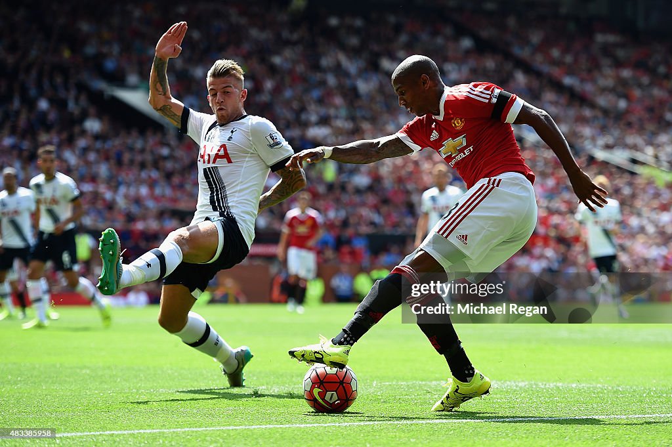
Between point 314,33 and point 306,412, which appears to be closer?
point 306,412

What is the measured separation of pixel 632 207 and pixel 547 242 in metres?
5.22

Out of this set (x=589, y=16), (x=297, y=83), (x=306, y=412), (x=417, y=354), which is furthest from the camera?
(x=589, y=16)

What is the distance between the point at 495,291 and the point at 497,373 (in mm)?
11436

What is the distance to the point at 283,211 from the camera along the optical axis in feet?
91.9

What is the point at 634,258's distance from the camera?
29.7 metres

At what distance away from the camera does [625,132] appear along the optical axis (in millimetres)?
38156

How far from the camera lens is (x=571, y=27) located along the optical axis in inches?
1757

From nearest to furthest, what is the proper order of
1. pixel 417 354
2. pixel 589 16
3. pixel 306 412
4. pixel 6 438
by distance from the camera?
pixel 6 438, pixel 306 412, pixel 417 354, pixel 589 16

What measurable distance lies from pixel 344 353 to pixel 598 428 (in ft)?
4.99

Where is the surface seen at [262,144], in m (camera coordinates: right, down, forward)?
(-0.57, -0.61, 6.61)

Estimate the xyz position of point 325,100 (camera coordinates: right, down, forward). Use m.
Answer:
(-0.41, -5.02, 34.72)

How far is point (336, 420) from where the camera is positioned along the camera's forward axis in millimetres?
5141

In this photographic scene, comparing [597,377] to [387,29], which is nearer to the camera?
[597,377]

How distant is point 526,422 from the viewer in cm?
509

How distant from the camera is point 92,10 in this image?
33.0 m

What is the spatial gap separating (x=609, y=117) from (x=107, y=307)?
3044 centimetres

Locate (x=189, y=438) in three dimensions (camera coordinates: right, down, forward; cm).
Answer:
(-76, 111, 441)

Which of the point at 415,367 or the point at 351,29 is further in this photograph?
the point at 351,29

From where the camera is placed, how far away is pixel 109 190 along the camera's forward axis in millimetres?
26000

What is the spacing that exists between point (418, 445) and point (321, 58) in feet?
109

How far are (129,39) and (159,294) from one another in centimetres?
1353

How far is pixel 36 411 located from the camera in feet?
18.0
